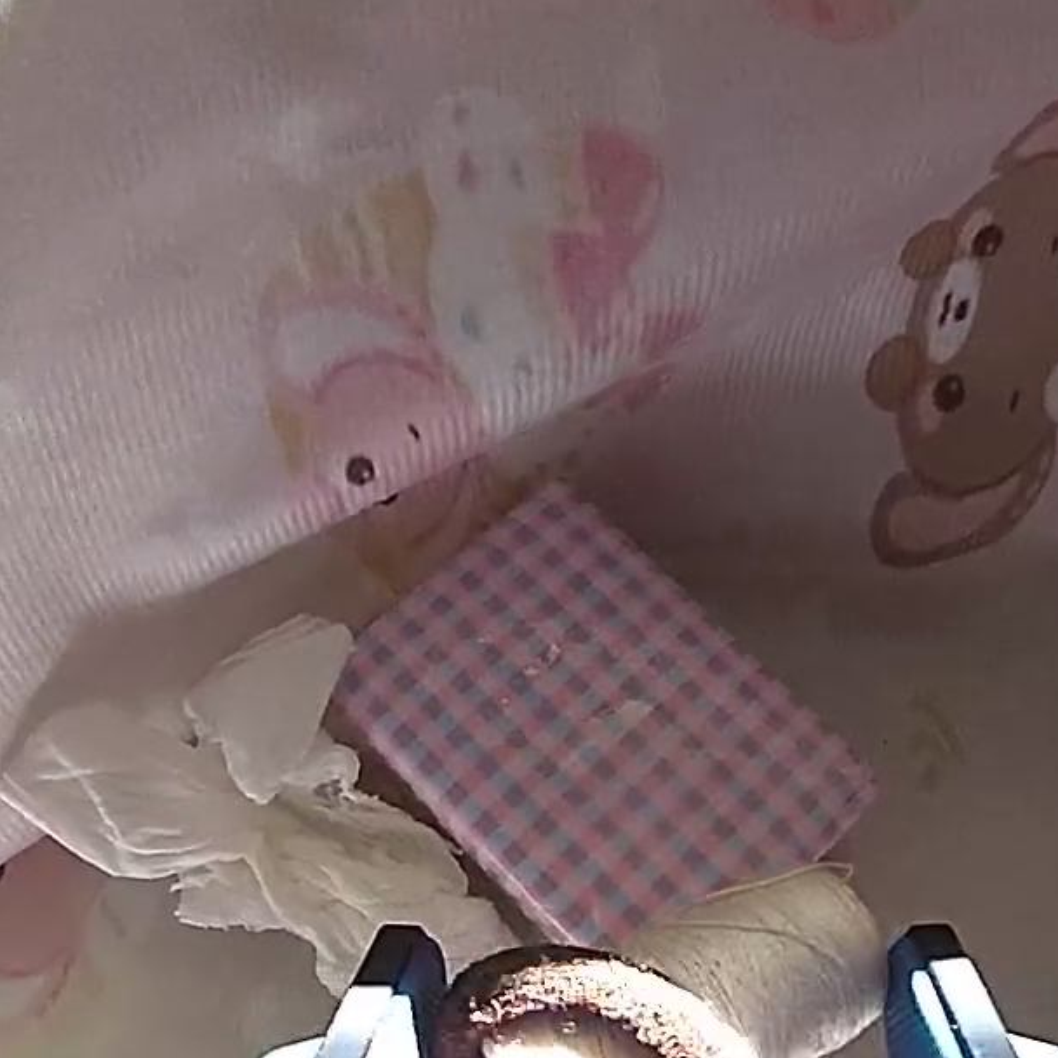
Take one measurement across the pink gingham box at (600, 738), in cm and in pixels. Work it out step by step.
True span ~ 5.1 cm
Endpoints: (477, 862), (714, 625)
Apparent span = sqrt((714 - 477)**2 + (862 - 625)**2) = 335 px
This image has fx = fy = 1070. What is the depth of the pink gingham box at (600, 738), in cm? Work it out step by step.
Depth = focal length * true span / apparent span = 1070 * 5.1 / 335 = 16.3 cm
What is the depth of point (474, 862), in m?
0.160
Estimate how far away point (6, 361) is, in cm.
10.4
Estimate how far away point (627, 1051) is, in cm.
10.2
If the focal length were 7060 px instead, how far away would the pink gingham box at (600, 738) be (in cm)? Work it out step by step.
Depth = focal length * true span / apparent span = 7060 * 5.1 / 335 = 107.5 cm
